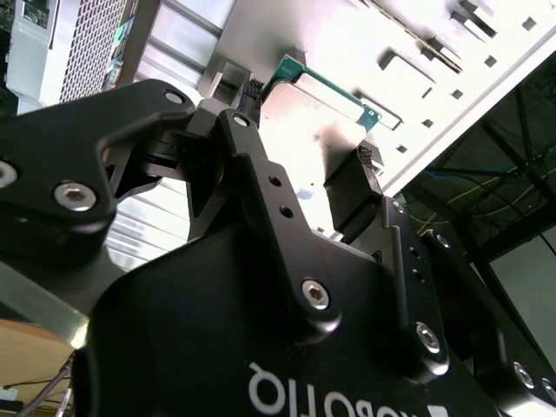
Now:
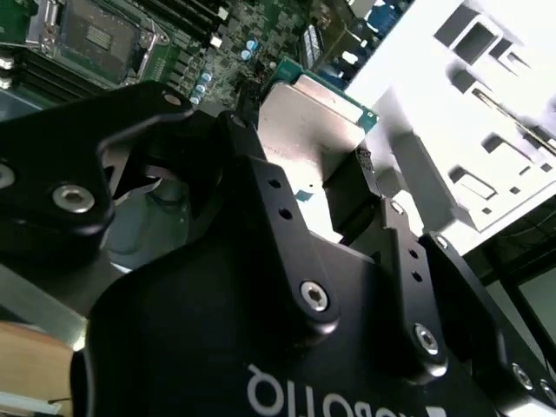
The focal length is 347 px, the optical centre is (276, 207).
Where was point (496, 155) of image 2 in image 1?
[393, 73]
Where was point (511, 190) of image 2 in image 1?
[423, 121]
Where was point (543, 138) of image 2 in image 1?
[439, 48]
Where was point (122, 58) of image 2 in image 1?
out of view
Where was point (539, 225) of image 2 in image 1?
[513, 203]
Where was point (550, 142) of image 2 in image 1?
[446, 51]
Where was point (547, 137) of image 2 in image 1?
[443, 47]
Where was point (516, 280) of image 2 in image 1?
[487, 256]
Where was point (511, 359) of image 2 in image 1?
on the gripper
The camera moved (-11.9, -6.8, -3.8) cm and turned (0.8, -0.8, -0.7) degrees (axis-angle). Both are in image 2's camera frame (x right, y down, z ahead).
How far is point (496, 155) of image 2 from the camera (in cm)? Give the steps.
In image 1: (393, 73)
Lens distortion: small
With the camera's turn undone = (393, 73) rotated by (-0.8, 0.8, 0.7) degrees = (399, 79)
Parallax in x = 399 - 496 = -97 px
Pixels from centre = 399 - 276 = 123 px
Depth = (focal length * move right - pixels from centre * move ahead) / parallax = (347 * (-11.9) - 123 * (-3.8)) / (-97) = (-4129.3 - (-467.4)) / (-97) = -3661.9 / (-97) = 37.8 cm
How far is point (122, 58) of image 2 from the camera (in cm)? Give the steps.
In image 1: out of view, so can't triangulate
Estimated depth ~ 29.9 cm
